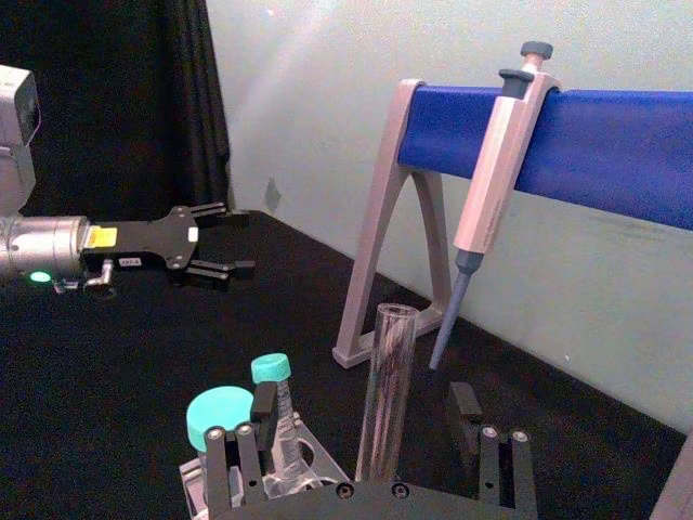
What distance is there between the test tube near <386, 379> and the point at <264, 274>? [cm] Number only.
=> 48.6
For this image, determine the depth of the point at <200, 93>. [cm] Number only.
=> 94.6
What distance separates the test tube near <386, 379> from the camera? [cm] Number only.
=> 17.8
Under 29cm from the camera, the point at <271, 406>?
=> Yep.
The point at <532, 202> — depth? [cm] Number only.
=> 41.8
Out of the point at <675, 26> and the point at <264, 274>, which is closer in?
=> point at <675, 26>
